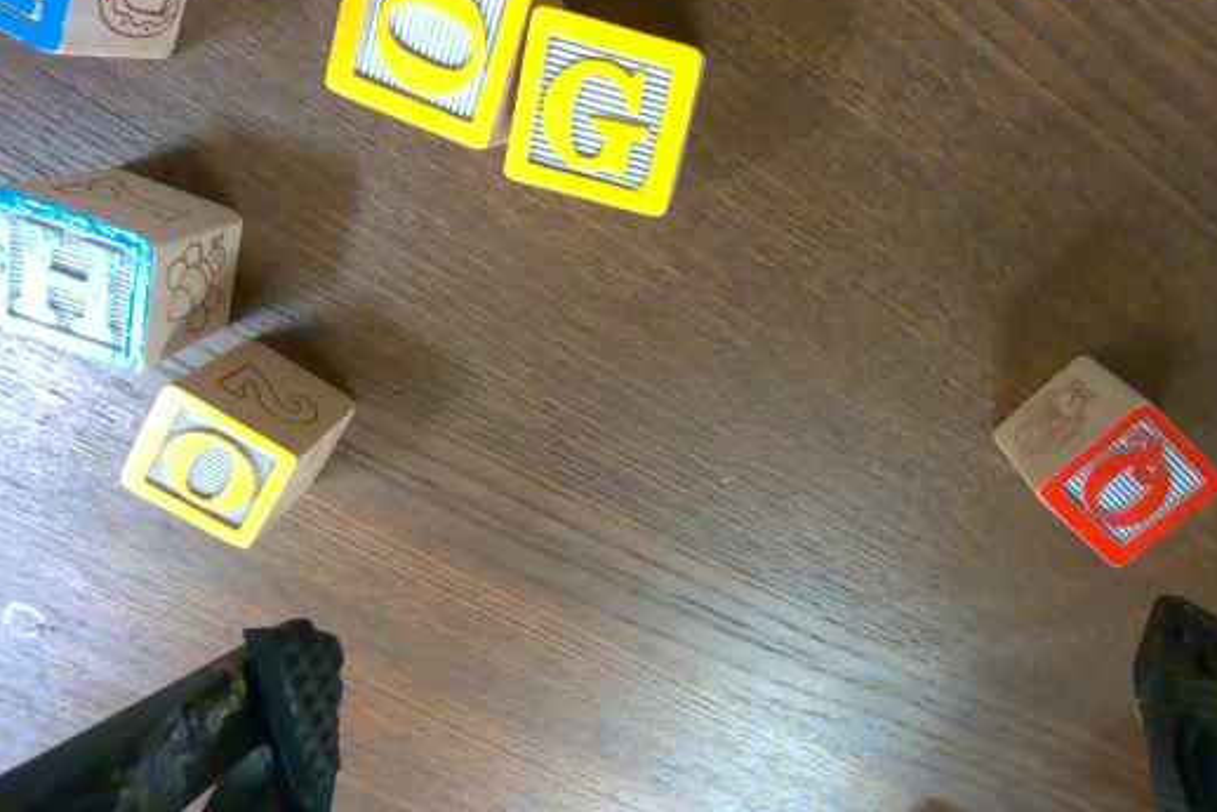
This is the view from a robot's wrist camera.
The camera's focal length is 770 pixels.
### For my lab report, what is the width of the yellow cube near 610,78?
roughly 0.031 m

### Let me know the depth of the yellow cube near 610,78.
roughly 0.138 m

